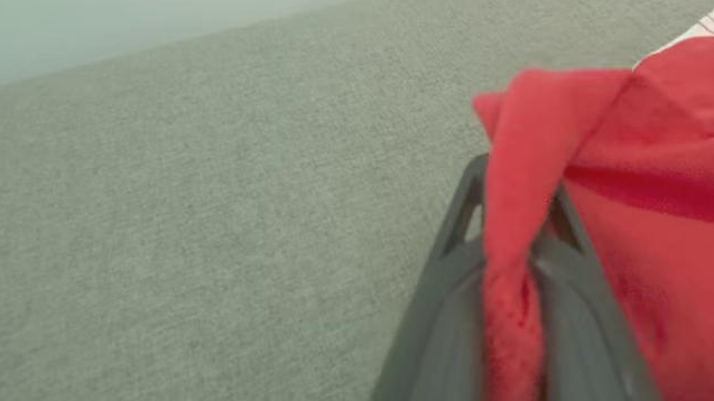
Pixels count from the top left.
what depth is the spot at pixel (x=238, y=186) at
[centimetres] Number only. 23.2
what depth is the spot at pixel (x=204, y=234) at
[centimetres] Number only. 21.9
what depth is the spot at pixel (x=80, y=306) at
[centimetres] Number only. 21.0
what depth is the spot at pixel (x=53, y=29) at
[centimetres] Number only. 47.7
